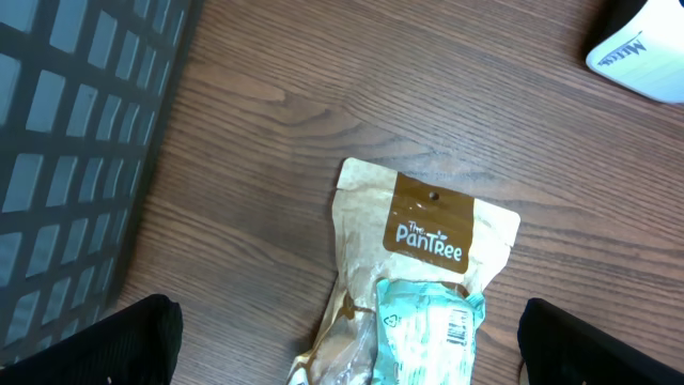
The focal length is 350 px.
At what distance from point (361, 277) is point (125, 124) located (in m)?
0.184

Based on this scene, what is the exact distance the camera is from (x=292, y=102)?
287mm

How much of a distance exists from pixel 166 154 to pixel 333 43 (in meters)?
0.168

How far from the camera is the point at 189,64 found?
28.7 cm

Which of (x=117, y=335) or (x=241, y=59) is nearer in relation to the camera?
(x=117, y=335)

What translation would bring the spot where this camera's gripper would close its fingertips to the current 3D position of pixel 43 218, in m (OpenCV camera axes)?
(-0.143, -0.022, 0.070)

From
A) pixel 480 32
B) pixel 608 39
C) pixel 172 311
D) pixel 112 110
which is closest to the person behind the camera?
pixel 172 311

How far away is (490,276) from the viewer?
0.906 ft

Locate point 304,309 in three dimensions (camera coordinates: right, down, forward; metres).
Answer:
(-0.033, 0.098, 0.294)

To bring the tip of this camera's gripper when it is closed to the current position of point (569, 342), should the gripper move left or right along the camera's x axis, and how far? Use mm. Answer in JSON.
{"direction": "right", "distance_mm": 50}

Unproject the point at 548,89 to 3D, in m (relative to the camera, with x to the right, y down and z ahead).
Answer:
(0.170, -0.086, 0.285)

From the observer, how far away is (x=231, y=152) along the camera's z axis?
289mm

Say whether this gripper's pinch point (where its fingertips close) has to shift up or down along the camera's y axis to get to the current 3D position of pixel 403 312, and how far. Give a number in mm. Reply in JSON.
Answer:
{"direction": "down", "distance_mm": 47}

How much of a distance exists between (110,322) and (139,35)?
0.606 feet

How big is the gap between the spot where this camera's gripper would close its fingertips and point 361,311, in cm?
16.1

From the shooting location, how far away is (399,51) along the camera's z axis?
0.285 m

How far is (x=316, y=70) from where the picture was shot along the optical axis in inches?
11.27

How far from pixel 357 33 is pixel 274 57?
0.071 metres

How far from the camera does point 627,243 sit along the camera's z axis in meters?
0.289

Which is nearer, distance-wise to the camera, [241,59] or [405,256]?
[405,256]

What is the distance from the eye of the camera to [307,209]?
29.0cm

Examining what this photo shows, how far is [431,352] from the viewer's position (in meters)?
0.233

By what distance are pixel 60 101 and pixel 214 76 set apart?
14.6 centimetres

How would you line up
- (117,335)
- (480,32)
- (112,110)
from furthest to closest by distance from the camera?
(480,32), (112,110), (117,335)

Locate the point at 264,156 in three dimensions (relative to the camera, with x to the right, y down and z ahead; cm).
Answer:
(-6.5, -3.1, 28.9)

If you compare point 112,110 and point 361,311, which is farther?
point 361,311

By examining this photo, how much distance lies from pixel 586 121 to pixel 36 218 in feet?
1.228
